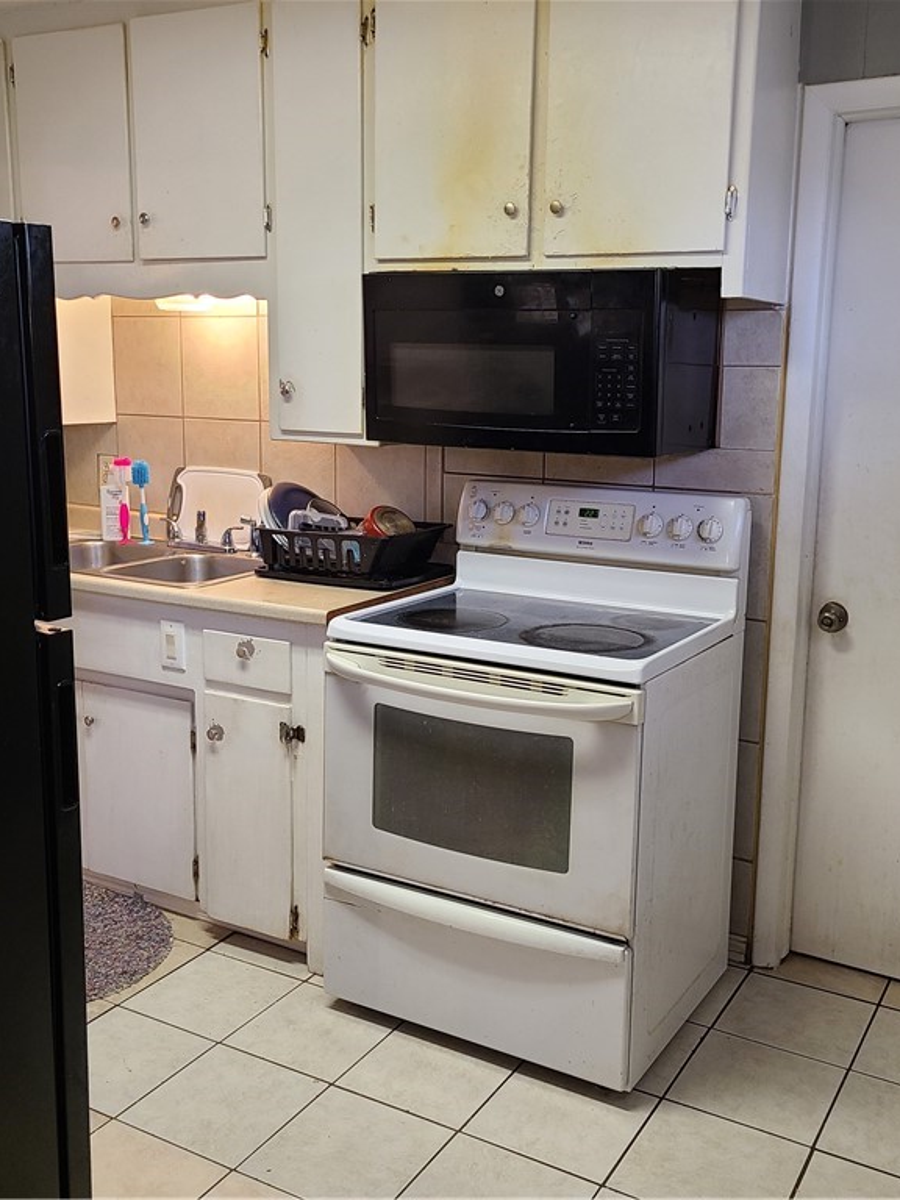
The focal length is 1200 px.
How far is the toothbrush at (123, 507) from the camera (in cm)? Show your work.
Edges: (122, 456), (120, 541)
Real span across the view ≈ 26.3 cm
Span in pixels = √((122 - 120)² + (541 - 456)²) = 85 px
Distance from the camera = focal length · real span / span in pixels = 1200 · 26.3 / 85 = 371.3 cm
